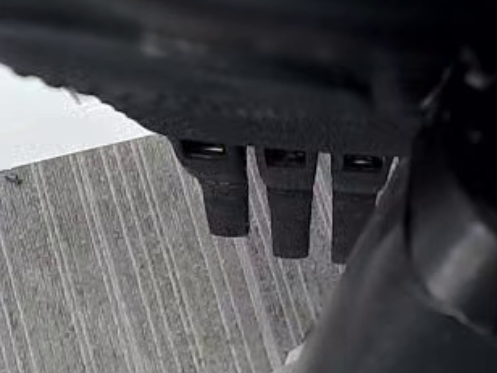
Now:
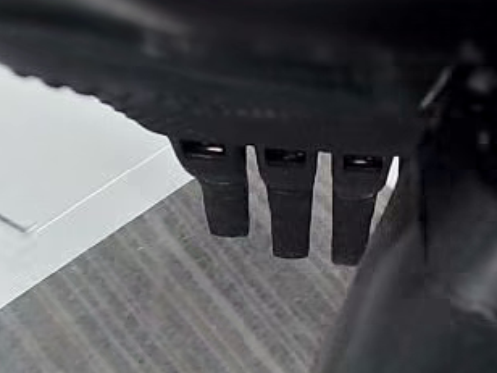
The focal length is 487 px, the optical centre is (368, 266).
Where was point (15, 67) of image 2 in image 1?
on the gripper
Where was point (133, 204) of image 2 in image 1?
hidden
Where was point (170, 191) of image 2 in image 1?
hidden
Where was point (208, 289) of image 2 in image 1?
hidden
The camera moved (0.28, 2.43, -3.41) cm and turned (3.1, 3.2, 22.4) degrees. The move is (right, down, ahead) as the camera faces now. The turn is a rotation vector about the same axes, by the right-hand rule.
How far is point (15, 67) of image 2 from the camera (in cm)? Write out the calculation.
In image 1: it moves with the camera, so can't triangulate
Estimated depth ~ 6.1 cm
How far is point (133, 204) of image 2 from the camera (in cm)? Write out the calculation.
In image 1: hidden, so can't triangulate
Estimated depth ~ 62.1 cm
